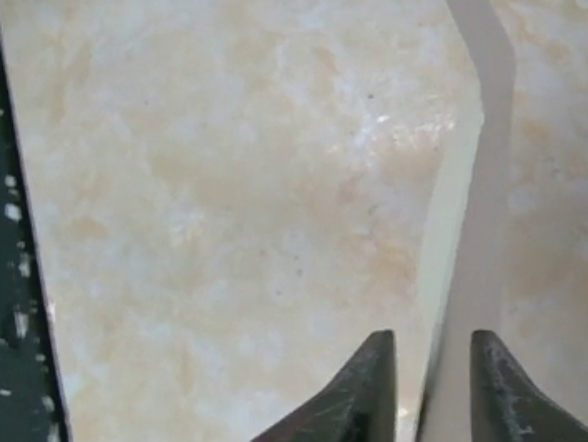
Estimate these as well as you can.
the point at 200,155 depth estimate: 39.4 centimeters
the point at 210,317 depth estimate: 36.5 centimeters
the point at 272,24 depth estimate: 40.1 centimeters
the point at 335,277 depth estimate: 34.5 centimeters
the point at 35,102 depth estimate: 44.7 centimeters
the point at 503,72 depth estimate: 34.1 centimeters
